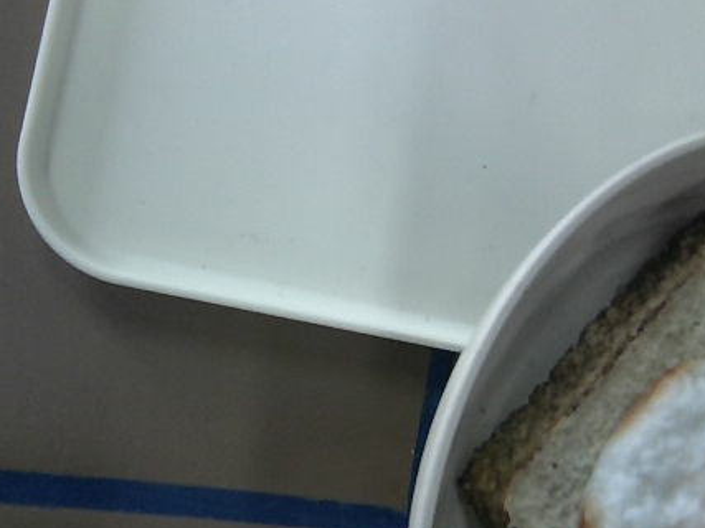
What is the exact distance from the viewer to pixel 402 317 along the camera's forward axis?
0.25 meters

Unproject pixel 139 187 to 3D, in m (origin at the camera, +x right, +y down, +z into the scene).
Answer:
(-0.065, -0.023, 0.235)

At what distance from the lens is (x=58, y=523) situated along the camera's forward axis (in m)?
0.23

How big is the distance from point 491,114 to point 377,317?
3.23 inches

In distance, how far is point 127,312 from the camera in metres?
0.23

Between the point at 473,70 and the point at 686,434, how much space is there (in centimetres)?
15.6

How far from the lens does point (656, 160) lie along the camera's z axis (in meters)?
0.16

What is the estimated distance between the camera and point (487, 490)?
0.513 feet

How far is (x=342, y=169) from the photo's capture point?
9.98 inches

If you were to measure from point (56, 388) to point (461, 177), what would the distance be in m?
0.15

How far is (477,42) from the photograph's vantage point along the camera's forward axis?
0.27 metres

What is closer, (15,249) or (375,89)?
(15,249)

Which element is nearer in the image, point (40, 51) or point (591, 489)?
point (591, 489)

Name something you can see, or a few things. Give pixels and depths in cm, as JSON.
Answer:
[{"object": "fried egg", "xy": [689, 527], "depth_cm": 14.8}]

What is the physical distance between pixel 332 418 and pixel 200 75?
4.61 inches

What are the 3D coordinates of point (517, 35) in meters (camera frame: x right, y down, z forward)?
(0.057, -0.079, 0.273)

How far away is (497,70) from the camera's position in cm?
27.1

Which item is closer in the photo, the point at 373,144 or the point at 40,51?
the point at 40,51
